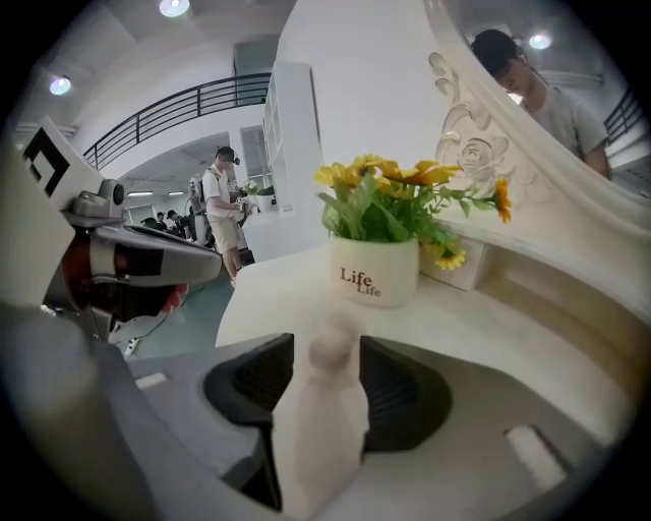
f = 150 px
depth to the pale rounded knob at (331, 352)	0.13 m
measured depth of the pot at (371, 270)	0.16 m
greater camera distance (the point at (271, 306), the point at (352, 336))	the point at (271, 306)
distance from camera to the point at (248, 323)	0.17 m
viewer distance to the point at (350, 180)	0.16 m
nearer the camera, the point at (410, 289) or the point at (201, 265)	the point at (201, 265)
